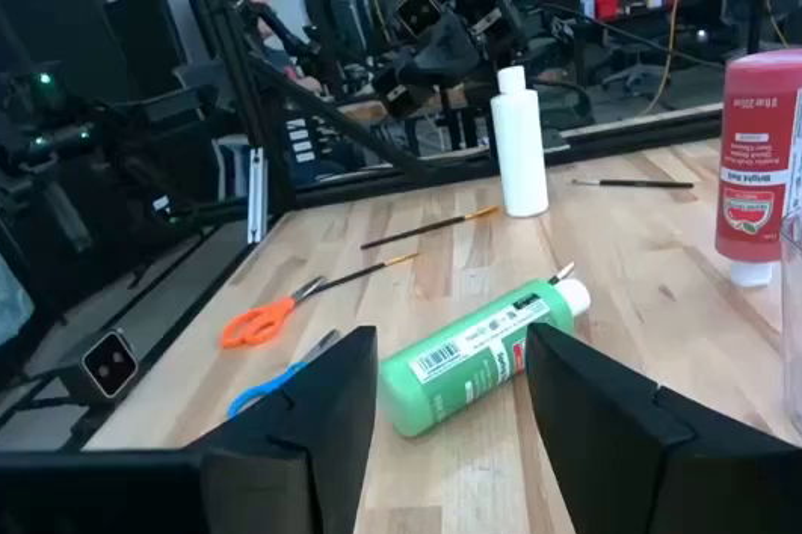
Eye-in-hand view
Estimate the physical length of the white bottle at (517, 135) from the picture. (in cm) Digits only.
Answer: 16.3
Can you tell whether the white bottle at (517, 135) is broader than 10 cm? Return a boolean.
Answer: false
How far does the green bottle at (481, 359) sit from the pink-red bottle at (763, 159) in cm? Digits only.
Answer: 22.1
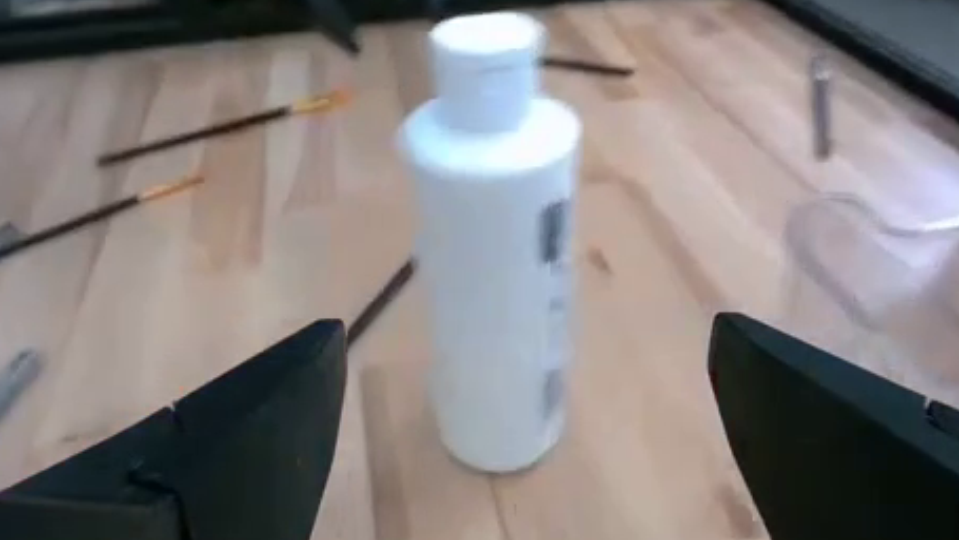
Can you tell whether the bottle at (492, 243) is broader than 2 cm? Return a boolean.
Answer: true
